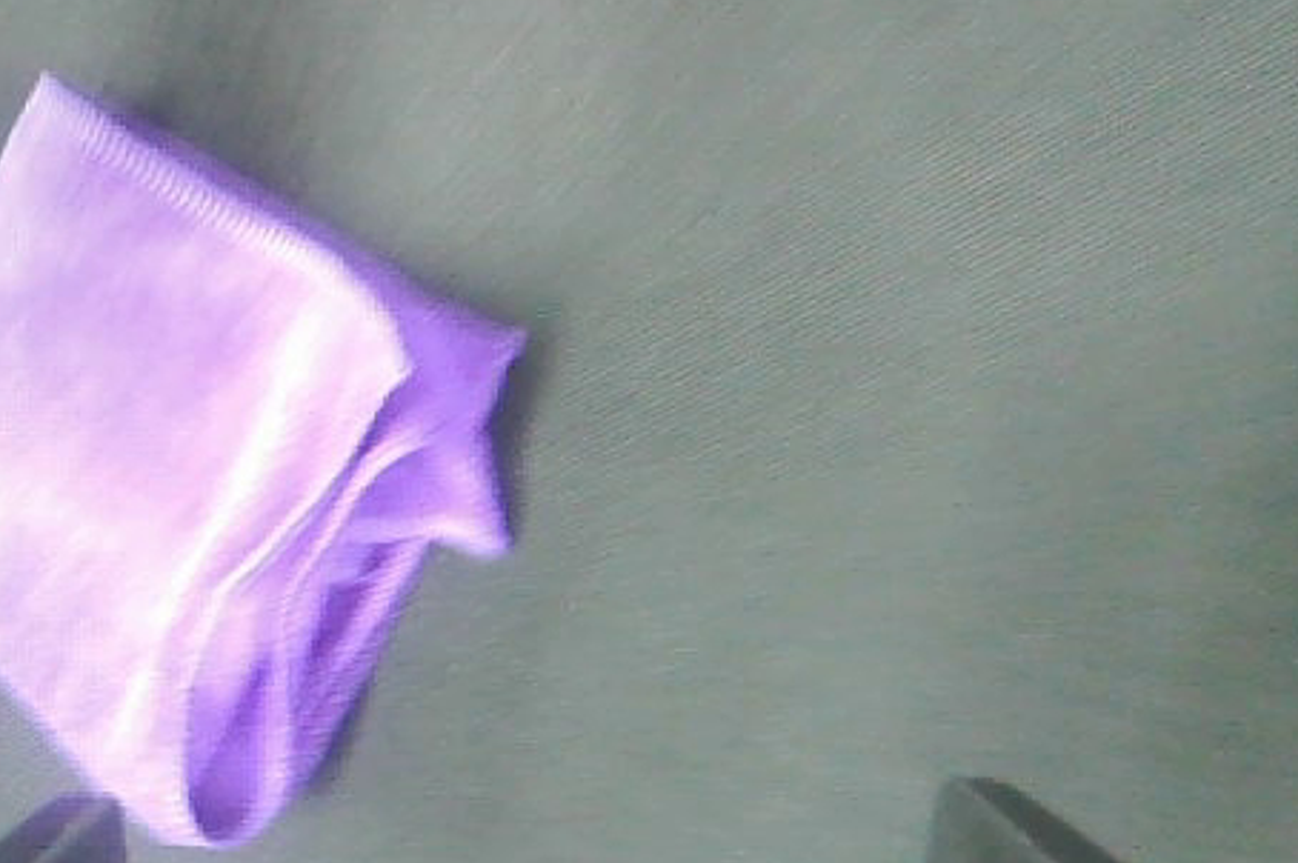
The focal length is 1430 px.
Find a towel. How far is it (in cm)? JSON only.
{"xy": [141, 555], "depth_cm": 37.6}
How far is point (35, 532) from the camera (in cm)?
38.4
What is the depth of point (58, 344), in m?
0.381
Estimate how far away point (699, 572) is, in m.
0.357
